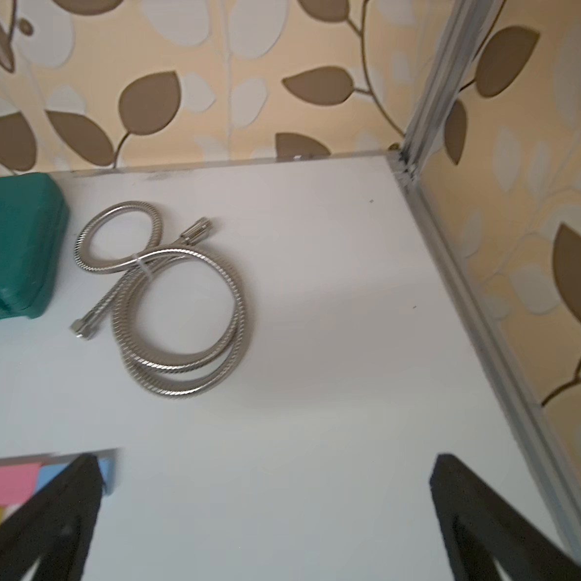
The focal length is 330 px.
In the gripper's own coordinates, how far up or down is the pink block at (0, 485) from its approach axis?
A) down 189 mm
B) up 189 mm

A

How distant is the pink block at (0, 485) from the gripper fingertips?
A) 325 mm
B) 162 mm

A

